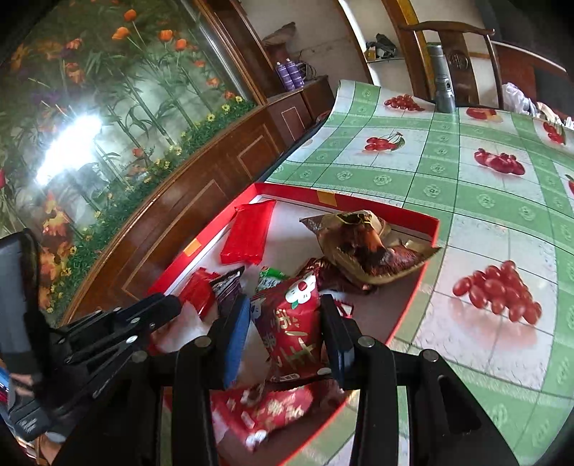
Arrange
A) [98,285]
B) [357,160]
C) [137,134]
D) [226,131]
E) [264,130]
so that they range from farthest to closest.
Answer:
[264,130]
[226,131]
[137,134]
[98,285]
[357,160]

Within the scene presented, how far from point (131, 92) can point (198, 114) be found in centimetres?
39.2

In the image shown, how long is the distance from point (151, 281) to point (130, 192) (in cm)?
40.6

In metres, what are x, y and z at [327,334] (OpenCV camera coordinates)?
(0.018, 0.039, 0.088)

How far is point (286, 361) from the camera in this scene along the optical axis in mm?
89

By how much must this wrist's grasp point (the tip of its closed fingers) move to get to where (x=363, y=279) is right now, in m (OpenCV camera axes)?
(0.048, -0.014, 0.000)

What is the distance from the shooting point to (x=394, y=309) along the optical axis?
5.66 inches

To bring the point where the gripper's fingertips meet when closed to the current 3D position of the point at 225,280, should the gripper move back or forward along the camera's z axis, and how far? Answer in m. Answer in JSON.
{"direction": "forward", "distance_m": 0.083}

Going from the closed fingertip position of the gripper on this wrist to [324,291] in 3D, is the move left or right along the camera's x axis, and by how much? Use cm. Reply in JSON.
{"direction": "right", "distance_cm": 3.0}

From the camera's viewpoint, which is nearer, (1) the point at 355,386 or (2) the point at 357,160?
(1) the point at 355,386

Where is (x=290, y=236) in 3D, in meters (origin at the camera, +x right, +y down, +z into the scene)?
(0.007, -0.007, 0.242)

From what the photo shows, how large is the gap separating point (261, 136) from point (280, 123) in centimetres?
16.4

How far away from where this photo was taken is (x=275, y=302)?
99 millimetres

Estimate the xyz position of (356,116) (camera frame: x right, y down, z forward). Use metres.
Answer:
(0.157, -0.275, 0.408)

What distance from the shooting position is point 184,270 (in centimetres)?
28.1

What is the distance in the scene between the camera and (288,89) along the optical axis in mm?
1165

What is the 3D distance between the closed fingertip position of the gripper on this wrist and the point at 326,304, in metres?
0.033

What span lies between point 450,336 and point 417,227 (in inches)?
3.80

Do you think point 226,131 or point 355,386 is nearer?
point 355,386

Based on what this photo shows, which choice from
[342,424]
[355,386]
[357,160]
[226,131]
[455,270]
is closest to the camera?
[355,386]

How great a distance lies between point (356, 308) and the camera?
0.520ft

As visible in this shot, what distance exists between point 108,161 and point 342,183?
37.54 inches

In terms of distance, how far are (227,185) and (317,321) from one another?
106.9cm

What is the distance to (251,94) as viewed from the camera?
3.527 feet

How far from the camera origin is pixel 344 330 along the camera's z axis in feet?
0.269

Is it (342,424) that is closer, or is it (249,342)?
(342,424)

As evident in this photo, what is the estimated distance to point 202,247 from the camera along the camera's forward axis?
292mm
